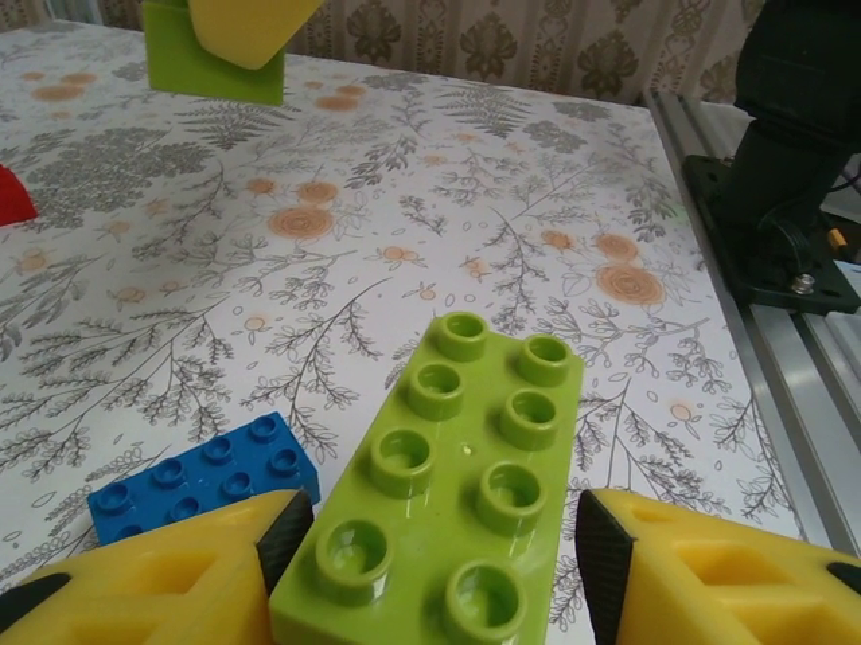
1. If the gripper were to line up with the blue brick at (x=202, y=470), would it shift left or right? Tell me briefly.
left
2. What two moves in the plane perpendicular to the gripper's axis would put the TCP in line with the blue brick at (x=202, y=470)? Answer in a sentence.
Move 3.1 inches to the left and 1.8 inches down.
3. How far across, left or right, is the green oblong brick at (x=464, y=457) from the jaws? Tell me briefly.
About 0.1 inches to the right.
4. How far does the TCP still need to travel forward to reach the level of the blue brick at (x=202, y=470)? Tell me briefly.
2.5 inches ahead.
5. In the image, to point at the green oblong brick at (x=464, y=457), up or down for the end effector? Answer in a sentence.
Move up in the image.
